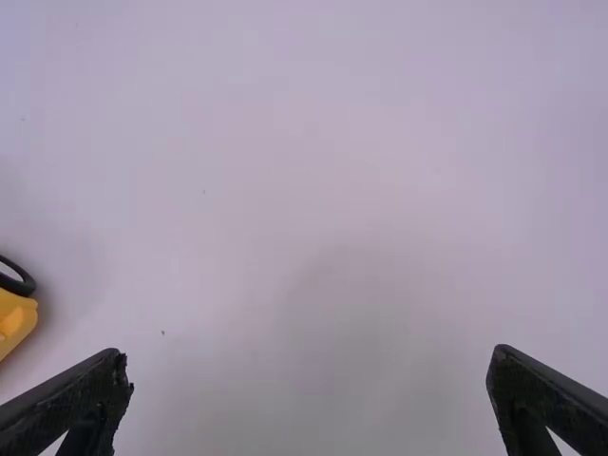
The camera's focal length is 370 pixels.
Which lateral direction should the car @ 17,285 be displaced in so that it is horizontally centred in the frame, the camera remaining stationary?
Answer:
right
gripper stays still: does the small yellow plastic block @ 17,311 need to go right to line up with it? Write 1 for yes and 0 for no.
Answer:
1
Does moving the gripper forward 8 centimeters result in the fingertips stopping short of the car @ 17,285? Write 1 for yes and 0 for no.
Answer:
0
